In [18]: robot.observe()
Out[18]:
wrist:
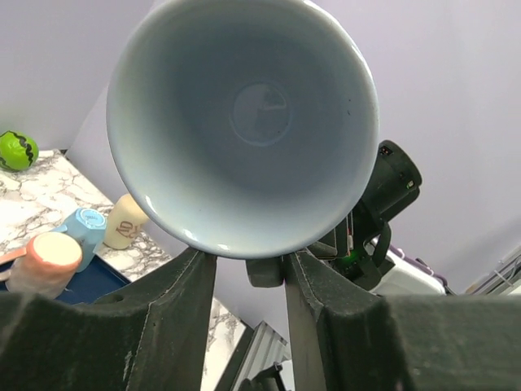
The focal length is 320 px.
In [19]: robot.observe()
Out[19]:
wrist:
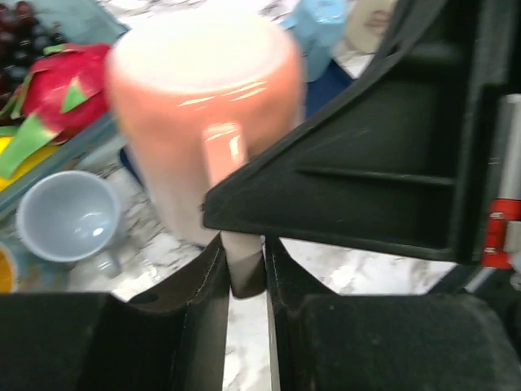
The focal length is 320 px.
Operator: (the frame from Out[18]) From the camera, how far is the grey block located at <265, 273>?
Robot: 5 inches.
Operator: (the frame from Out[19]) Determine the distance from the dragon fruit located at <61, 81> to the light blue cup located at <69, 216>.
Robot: 6 inches.
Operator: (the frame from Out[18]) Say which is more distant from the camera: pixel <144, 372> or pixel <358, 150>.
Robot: Pixel <358, 150>.
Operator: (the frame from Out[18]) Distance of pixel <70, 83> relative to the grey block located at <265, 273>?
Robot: 33 inches.
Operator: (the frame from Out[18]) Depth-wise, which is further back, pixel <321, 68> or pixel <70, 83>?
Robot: Pixel <70, 83>.
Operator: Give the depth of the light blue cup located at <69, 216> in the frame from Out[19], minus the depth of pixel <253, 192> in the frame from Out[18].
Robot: 9 inches.
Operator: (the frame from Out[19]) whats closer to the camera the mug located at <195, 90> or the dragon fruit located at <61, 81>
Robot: The mug.
